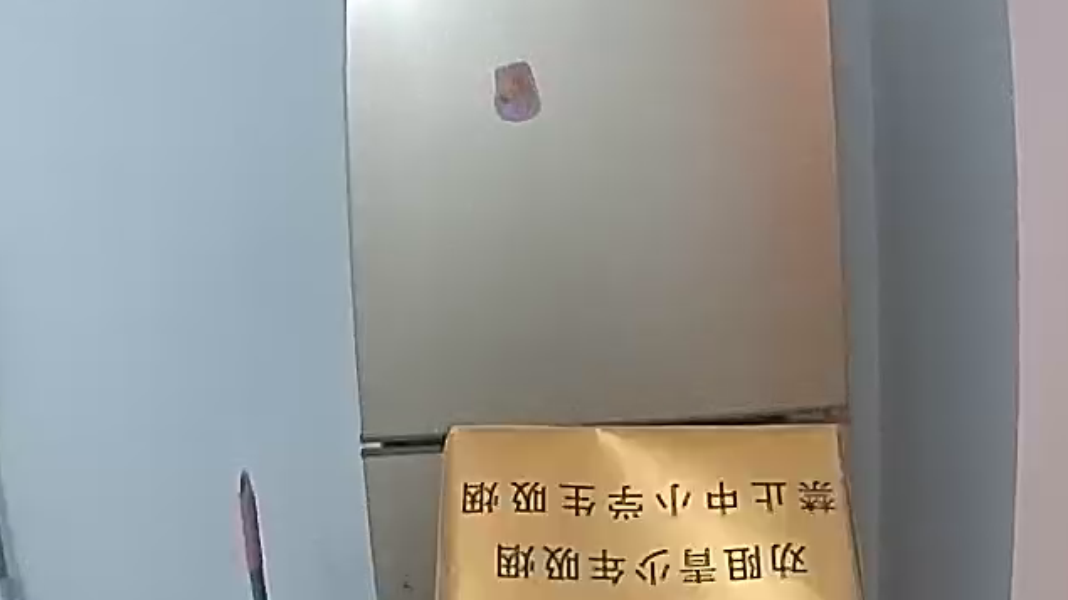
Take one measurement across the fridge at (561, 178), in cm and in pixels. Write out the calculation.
True size ≈ 50.7 cm
Edges: (351, 188), (834, 166)
Size in the image = √((834 - 351)² + (188 - 166)²) = 484 px
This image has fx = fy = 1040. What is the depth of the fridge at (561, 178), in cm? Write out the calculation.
Distance from the camera = focal length × true size / size in the image = 1040 × 50.7 / 484 = 108.9 cm
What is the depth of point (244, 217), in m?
1.45
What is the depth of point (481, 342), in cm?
103.4
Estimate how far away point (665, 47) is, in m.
1.03
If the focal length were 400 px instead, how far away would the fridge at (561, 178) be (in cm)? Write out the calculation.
Distance from the camera = focal length × true size / size in the image = 400 × 50.7 / 484 = 41.9 cm
